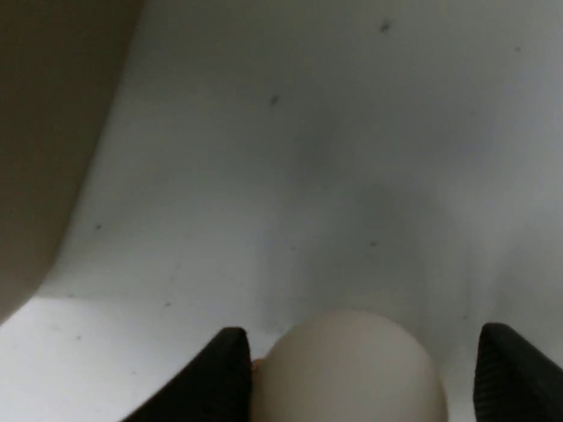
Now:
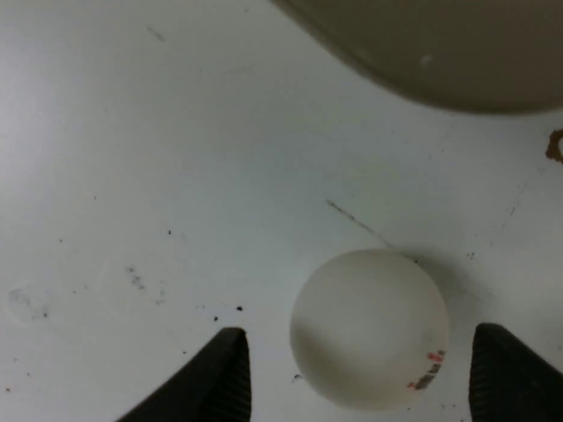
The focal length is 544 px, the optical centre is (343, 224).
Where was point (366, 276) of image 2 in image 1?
out of view
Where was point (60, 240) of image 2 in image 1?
out of view
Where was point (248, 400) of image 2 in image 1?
on the gripper
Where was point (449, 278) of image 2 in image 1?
out of view
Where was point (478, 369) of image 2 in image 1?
on the gripper
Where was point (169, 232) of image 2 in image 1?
out of view
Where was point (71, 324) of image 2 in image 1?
out of view
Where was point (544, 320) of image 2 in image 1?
out of view
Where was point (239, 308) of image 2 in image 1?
out of view
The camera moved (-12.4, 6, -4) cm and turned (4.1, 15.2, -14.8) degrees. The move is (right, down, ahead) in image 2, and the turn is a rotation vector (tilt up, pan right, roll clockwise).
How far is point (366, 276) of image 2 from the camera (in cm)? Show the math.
In image 1: out of view, so can't triangulate
Depth by eye ~ 15.9 cm
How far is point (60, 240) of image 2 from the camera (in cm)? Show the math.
In image 1: out of view, so can't triangulate
Depth by eye ~ 15.0 cm
